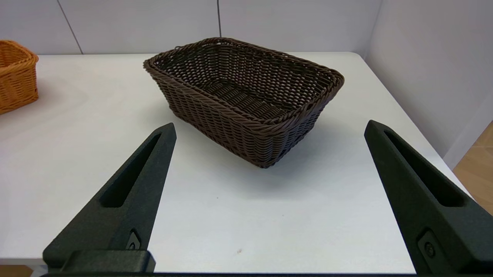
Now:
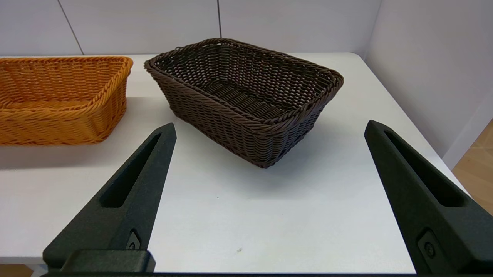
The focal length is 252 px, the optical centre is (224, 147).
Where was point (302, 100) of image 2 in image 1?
[302, 100]
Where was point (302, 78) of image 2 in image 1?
[302, 78]
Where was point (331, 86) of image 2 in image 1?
[331, 86]
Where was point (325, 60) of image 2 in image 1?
[325, 59]
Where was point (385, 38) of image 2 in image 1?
[385, 37]
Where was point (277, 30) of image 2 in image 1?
[277, 29]
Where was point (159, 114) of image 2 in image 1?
[158, 113]
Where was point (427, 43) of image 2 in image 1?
[428, 43]
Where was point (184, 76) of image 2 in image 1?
[183, 75]
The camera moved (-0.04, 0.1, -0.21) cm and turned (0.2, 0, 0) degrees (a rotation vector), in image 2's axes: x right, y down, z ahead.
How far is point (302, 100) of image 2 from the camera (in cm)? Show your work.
Same point in image 1: (302, 100)
Lens distortion: small
With the camera's turn undone = (302, 100) rotated by (-0.2, 0, 0) degrees = (302, 101)
Disparity in y = 101 - 100 = 1 px, too small to triangulate
Depth ~ 44.5 cm
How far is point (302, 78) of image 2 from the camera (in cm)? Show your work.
Same point in image 1: (302, 78)
Lens distortion: small
With the camera's turn undone = (302, 78) rotated by (-0.2, 0, 0) degrees = (302, 79)
Disparity in y = 79 - 78 = 1 px, too small to triangulate
Depth ~ 43.0 cm
